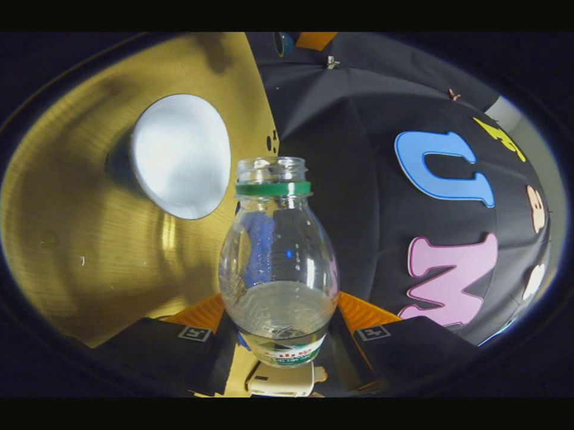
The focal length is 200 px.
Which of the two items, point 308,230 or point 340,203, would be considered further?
point 340,203

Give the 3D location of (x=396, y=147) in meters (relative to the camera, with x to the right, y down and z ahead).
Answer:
(0.297, -0.211, 0.428)

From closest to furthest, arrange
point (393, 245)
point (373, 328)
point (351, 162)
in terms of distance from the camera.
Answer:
point (373, 328) → point (393, 245) → point (351, 162)

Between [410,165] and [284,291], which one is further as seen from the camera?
[410,165]

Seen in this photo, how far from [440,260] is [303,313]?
0.425m

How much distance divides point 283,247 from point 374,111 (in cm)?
63.2

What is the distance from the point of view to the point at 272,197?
8.0 centimetres

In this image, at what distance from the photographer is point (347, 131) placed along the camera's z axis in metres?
0.491

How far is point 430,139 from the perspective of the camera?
40.2 centimetres

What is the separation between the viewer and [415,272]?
1.102 feet

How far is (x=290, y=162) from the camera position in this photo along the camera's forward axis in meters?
0.081

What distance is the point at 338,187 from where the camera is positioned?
45.5 centimetres

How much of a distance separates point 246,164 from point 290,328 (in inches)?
3.80

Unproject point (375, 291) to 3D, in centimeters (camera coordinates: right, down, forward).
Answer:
(19.3, 18.8, 35.2)

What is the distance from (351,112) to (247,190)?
0.602 metres

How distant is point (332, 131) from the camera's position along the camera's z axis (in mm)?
508

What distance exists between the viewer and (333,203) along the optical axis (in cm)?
44.7
